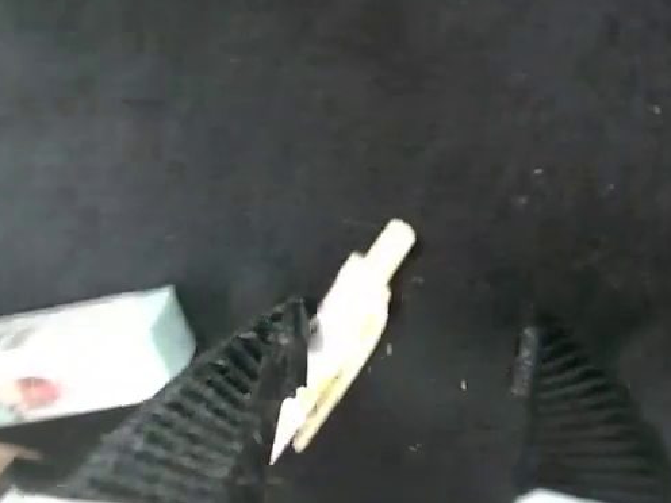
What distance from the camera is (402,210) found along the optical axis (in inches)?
5.06

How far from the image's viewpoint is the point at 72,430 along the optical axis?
16.7 centimetres

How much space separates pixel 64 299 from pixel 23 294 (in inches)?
0.41

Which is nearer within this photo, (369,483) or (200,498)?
(200,498)

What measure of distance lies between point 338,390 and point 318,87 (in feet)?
0.24

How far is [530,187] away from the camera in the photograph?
0.12 meters

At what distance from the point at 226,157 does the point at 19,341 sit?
0.226 ft

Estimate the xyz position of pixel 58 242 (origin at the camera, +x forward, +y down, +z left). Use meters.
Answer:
(0.144, -0.002, 0.064)

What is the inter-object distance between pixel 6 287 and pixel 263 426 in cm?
8.4

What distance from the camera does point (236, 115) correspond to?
12.4 centimetres

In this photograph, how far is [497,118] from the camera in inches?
4.56

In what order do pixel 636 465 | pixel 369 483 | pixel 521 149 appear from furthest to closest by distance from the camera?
pixel 369 483, pixel 521 149, pixel 636 465

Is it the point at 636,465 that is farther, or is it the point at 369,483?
the point at 369,483

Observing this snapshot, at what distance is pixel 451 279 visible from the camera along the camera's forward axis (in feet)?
0.44

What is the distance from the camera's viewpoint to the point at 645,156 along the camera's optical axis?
0.12 meters

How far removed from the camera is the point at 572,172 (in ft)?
0.39

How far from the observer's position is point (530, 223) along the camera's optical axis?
124 mm

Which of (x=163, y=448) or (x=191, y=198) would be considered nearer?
(x=163, y=448)

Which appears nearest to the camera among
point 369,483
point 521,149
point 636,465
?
point 636,465

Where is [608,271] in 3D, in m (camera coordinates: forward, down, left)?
(0.127, 0.004, -0.057)

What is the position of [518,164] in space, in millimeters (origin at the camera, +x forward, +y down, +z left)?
(119, -17, -36)

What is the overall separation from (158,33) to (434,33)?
5.3 cm
